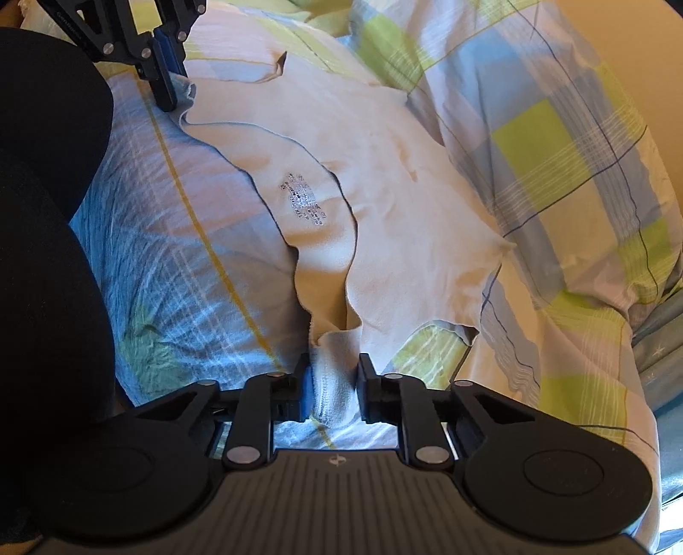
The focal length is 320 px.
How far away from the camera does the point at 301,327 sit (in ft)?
0.594

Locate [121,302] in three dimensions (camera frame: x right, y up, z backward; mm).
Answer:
(-172, -10, -211)

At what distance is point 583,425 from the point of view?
291mm

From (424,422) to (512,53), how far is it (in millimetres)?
629

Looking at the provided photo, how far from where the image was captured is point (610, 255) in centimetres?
46.3

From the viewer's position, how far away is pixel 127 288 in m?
0.194

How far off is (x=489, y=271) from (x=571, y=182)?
29.1cm

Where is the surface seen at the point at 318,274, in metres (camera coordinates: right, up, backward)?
(-0.013, 0.010, -0.199)

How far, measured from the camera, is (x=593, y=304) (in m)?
0.486

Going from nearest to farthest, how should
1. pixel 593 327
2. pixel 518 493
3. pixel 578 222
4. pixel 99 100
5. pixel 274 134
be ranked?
pixel 518 493, pixel 99 100, pixel 274 134, pixel 593 327, pixel 578 222

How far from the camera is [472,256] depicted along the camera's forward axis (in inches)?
14.87

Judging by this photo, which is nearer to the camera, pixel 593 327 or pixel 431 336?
pixel 431 336

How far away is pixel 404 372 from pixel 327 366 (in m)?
0.090

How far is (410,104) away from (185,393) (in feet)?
2.017

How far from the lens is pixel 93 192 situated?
0.578 ft

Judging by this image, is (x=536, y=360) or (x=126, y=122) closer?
(x=126, y=122)

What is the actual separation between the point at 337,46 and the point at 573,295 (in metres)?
0.677

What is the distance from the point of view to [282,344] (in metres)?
0.172

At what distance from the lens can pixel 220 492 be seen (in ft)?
0.140

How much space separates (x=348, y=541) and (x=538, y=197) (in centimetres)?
63.4

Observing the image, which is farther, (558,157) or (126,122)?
(558,157)

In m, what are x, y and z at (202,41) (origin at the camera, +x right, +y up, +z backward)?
(-0.134, 0.243, -0.221)

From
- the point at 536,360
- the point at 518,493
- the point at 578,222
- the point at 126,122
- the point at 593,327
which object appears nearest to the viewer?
the point at 518,493
